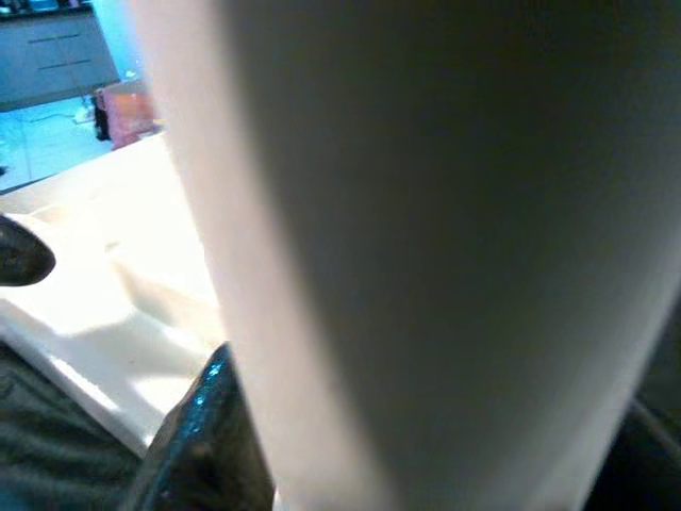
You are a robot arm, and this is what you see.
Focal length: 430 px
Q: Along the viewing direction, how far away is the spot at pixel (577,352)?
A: approximately 2.5 in
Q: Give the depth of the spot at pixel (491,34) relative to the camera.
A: approximately 1.7 in
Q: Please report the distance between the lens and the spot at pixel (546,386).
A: approximately 2.4 in
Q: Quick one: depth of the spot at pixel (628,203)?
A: approximately 2.4 in
